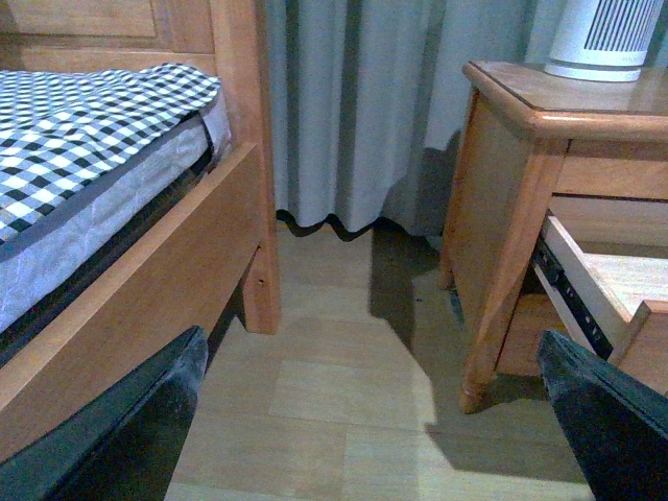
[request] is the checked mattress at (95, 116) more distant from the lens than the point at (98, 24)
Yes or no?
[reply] no
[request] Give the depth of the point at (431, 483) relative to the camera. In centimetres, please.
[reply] 57.0cm
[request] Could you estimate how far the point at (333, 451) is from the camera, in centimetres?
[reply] 61.1cm
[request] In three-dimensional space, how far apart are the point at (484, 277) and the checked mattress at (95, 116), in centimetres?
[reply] 48.4cm
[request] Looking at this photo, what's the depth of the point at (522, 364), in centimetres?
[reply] 60.6cm
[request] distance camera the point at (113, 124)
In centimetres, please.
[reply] 36.1cm
